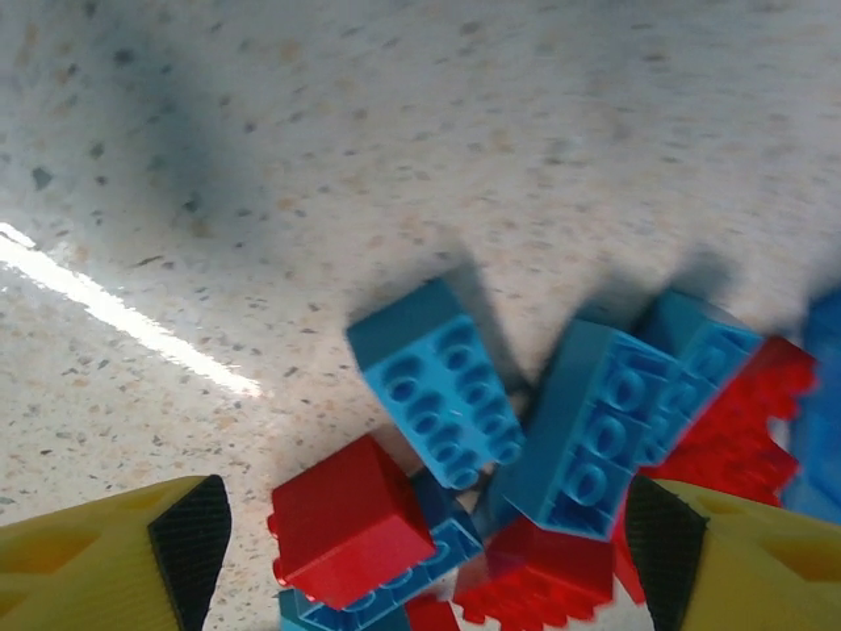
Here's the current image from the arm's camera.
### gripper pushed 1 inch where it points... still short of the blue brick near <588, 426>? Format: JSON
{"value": true}

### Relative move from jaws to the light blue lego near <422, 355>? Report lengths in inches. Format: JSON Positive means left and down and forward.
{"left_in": 0.1, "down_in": -0.1, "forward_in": 1.8}

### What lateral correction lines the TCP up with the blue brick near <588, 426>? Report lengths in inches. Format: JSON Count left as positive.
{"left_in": -2.0}

